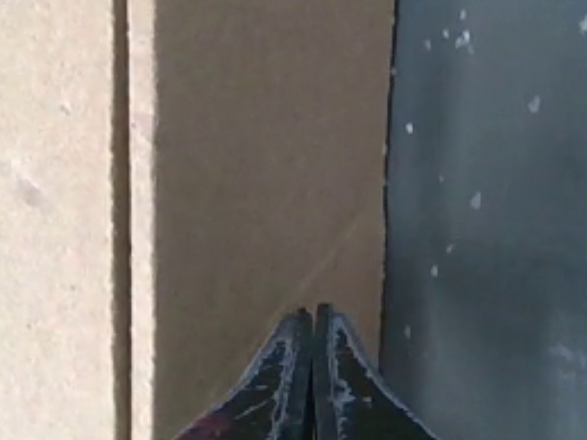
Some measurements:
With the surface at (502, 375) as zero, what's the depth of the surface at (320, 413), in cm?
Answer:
-6.0
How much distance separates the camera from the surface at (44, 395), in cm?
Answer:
15.1
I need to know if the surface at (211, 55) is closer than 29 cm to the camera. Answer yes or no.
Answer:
yes
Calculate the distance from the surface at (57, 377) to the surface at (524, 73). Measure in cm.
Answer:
9.3
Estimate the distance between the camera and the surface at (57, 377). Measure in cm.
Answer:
14.7
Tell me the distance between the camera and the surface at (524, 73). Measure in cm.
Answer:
15.1
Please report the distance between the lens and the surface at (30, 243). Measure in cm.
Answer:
14.6
